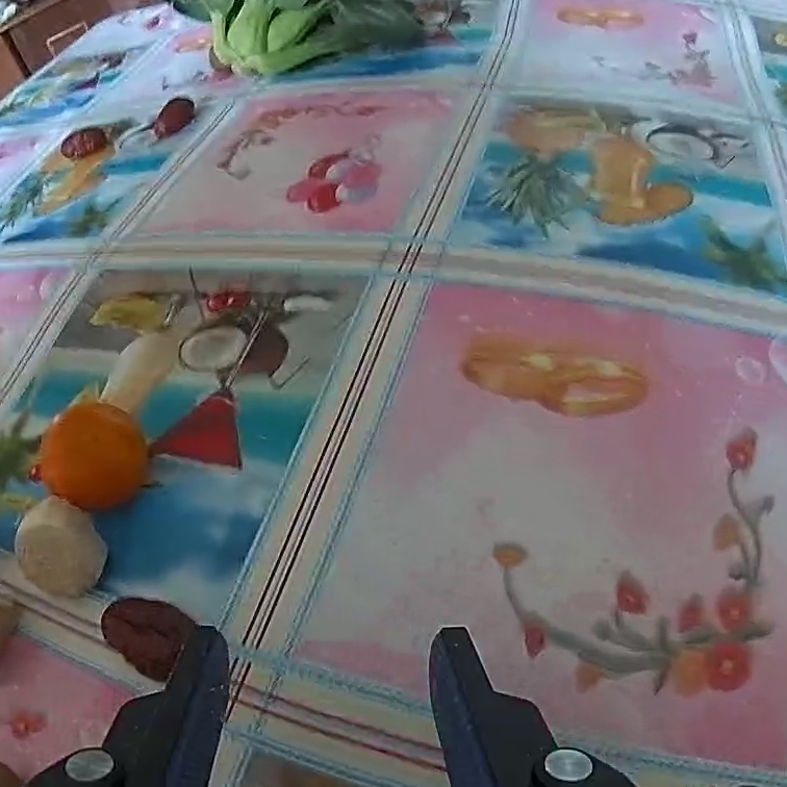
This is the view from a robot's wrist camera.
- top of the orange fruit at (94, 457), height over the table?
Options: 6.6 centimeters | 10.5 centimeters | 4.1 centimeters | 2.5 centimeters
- 2.5 centimeters
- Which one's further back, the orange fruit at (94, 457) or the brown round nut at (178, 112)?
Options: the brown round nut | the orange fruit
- the brown round nut
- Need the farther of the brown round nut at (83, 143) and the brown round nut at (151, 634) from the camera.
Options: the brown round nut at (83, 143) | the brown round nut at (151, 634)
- the brown round nut at (83, 143)
